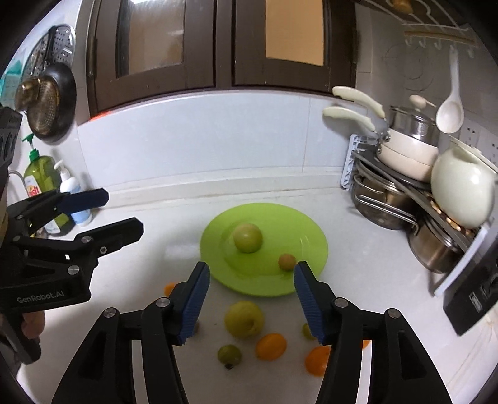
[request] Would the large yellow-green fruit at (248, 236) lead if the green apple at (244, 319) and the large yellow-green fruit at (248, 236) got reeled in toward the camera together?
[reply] no
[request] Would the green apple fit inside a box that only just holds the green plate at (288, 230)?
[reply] yes
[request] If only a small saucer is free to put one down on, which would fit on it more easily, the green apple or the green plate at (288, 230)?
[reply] the green apple
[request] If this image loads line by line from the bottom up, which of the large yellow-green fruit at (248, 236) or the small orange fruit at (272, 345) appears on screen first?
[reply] the small orange fruit
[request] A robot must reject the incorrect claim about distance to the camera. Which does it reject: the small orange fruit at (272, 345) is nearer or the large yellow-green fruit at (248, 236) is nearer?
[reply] the large yellow-green fruit is nearer
